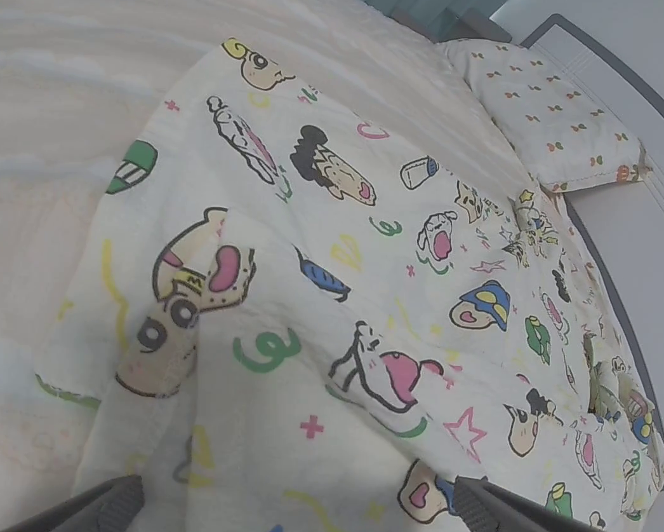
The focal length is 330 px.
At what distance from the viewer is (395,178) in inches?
9.04

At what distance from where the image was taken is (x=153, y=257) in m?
0.10

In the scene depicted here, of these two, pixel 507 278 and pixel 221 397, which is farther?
pixel 507 278

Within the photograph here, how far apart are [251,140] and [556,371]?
0.30 meters

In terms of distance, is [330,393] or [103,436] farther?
[330,393]

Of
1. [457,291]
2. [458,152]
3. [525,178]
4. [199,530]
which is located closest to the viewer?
[199,530]

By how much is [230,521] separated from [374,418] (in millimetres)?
55

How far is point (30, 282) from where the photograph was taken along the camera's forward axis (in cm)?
7.4

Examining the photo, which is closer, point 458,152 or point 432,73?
point 458,152

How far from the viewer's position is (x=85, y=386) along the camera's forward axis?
69mm

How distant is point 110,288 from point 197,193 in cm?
5.2

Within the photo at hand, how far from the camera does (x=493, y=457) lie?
0.12 meters

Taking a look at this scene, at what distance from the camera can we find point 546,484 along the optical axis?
0.14 metres

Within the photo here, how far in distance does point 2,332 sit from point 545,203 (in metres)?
0.89

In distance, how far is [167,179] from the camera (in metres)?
0.12

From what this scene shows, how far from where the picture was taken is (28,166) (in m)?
0.09

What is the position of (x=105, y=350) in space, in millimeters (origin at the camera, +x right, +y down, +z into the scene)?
(-62, 22, 76)

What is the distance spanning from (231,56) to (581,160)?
867 mm

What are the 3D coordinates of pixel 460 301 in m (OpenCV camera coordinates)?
(0.080, 0.020, 0.200)

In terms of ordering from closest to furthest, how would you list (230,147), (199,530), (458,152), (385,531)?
(199,530) → (385,531) → (230,147) → (458,152)

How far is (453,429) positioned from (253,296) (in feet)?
0.30

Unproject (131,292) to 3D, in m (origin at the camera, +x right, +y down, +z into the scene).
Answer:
(-0.060, 0.006, 0.088)

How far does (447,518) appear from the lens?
0.298 ft
